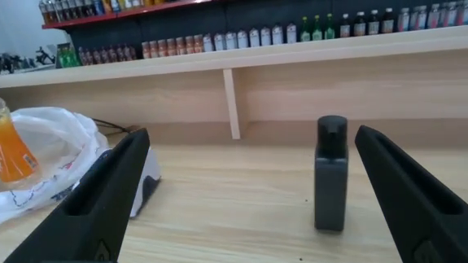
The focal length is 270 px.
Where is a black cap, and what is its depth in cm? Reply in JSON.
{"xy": [332, 135], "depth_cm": 27.9}
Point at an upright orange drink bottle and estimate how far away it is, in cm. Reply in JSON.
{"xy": [0, 138], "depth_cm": 49.4}
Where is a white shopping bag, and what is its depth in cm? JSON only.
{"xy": [57, 133], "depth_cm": 60.2}
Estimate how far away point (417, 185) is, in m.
0.093
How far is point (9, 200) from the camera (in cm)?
44.5
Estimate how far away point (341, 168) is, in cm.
28.5
